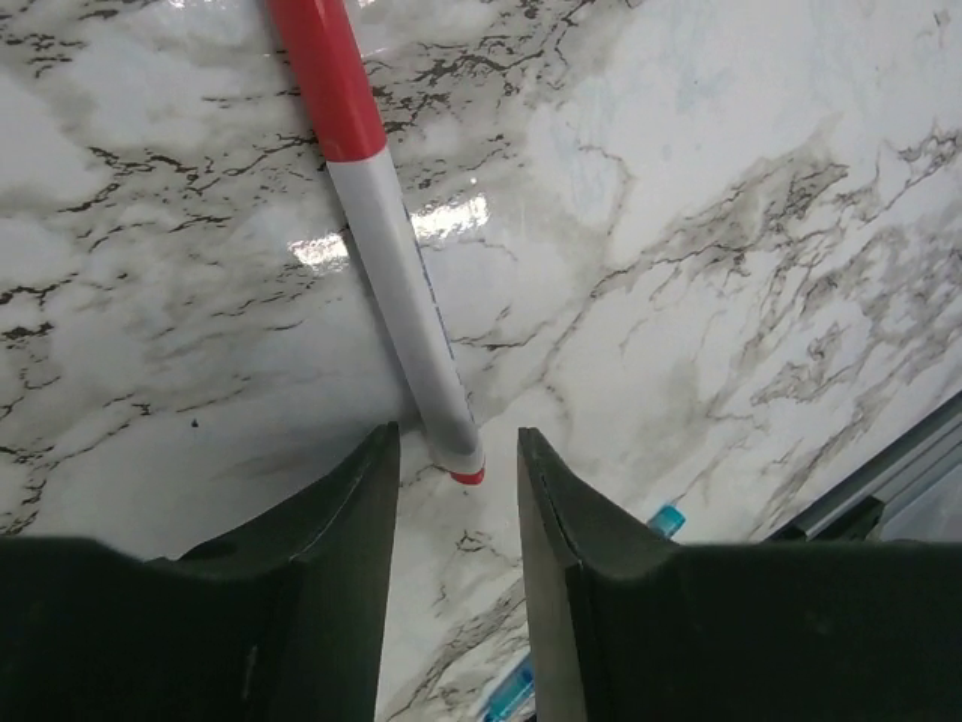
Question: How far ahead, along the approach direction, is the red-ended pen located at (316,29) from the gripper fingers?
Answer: About 3.0 cm

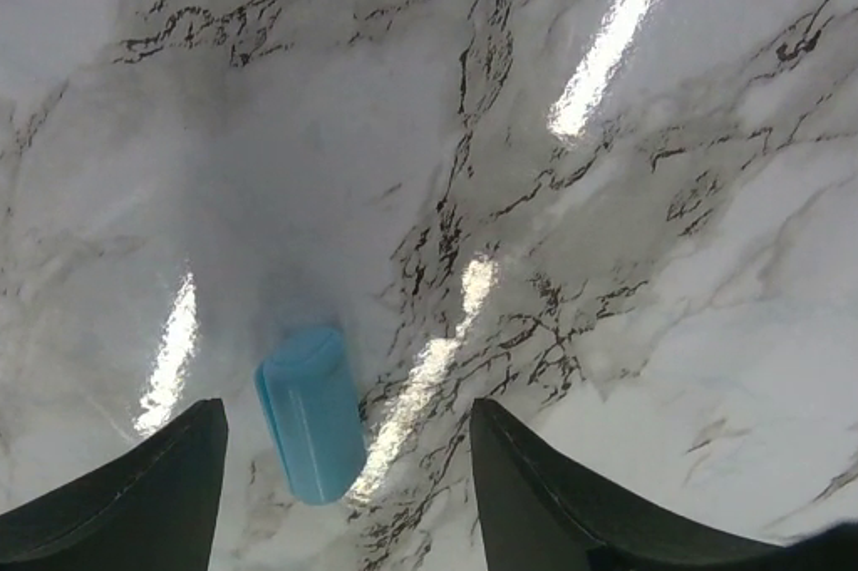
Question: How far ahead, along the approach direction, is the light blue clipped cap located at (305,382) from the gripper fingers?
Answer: About 0.5 cm

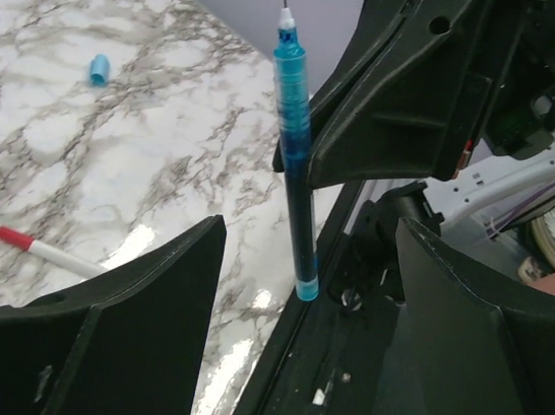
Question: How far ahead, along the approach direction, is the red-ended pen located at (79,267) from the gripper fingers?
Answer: About 9.6 cm

